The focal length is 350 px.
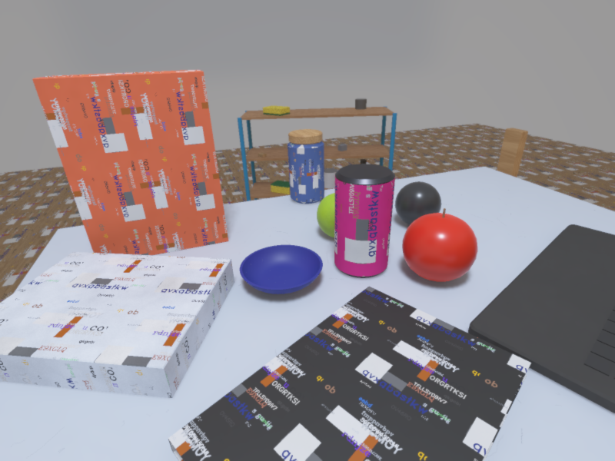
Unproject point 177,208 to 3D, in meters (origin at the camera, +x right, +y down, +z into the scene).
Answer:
(-0.171, -0.029, 0.462)

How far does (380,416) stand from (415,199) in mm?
324

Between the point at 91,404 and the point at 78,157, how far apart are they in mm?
270

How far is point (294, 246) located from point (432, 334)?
0.199 m

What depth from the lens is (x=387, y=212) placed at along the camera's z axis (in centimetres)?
38.2

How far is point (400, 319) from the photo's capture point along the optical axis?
0.328m

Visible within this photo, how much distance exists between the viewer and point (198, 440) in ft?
0.753

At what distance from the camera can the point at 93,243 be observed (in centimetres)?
44.5

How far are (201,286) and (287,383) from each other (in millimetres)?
138

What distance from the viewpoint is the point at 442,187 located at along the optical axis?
680mm

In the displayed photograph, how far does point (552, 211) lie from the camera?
0.567 metres

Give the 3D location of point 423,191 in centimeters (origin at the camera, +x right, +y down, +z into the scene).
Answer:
(16.5, -5.5, 49.6)

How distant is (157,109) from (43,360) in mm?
278

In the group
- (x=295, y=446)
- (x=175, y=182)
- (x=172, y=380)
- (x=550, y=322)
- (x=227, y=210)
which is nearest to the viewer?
(x=295, y=446)

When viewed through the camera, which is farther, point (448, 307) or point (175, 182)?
point (175, 182)

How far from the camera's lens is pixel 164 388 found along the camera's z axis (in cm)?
27.1

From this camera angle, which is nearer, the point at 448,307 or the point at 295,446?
the point at 295,446

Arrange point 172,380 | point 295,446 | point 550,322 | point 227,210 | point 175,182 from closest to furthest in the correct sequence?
point 295,446 < point 172,380 < point 550,322 < point 175,182 < point 227,210

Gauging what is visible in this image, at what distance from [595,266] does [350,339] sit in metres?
0.312

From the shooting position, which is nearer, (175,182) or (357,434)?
(357,434)

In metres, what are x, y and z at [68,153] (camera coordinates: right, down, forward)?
(-0.269, -0.087, 0.395)

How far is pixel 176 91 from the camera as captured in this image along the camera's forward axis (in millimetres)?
405

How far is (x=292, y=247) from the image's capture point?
17.51 inches
